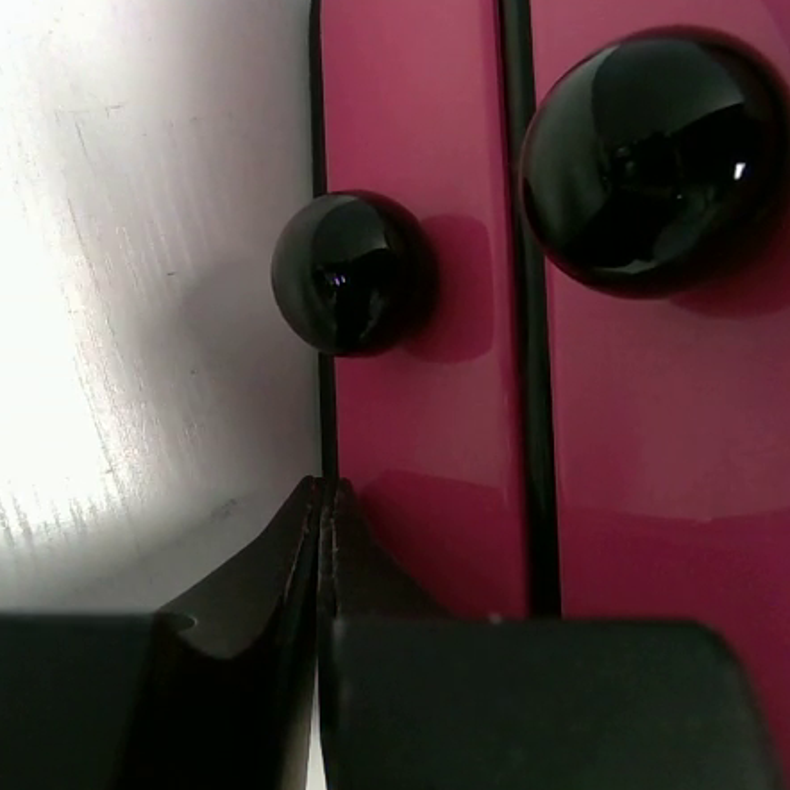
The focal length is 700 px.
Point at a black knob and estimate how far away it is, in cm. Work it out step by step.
Position in the image: (658, 156)
Endpoints: (657, 33), (657, 292)
Size in pixels = 292 - 33 = 259 px
True size: about 2.8 cm
Distance = focal length * true size / size in pixels = 700 * 2.8 / 259 = 7.6 cm
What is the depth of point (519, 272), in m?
0.11
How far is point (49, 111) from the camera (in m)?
0.13
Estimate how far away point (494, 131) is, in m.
0.11
